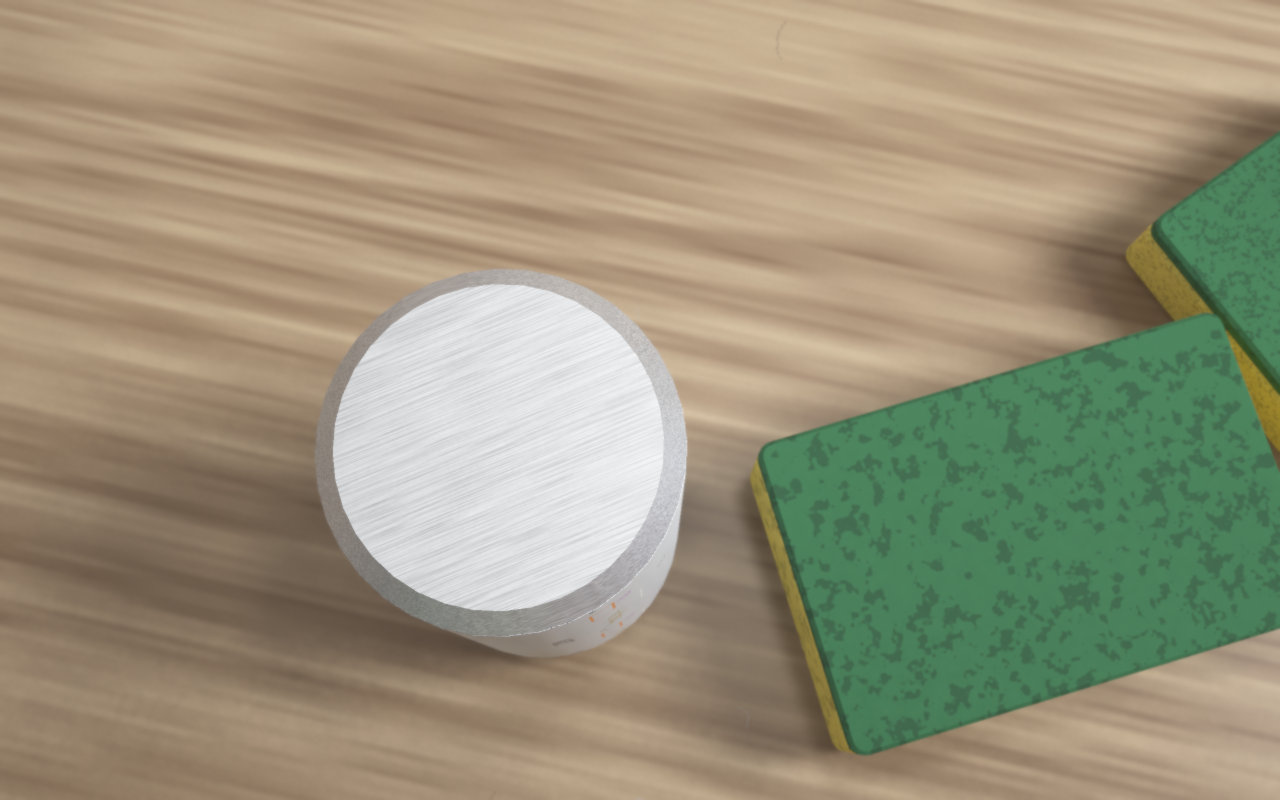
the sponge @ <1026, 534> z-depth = 355 millimeters
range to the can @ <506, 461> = 274 millimeters
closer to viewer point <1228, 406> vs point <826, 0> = point <1228, 406>
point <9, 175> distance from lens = 413 millimeters
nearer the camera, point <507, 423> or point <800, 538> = point <507, 423>
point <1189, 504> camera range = 356 millimeters
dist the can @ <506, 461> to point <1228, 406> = 181 millimeters
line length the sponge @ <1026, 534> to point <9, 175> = 275 millimeters
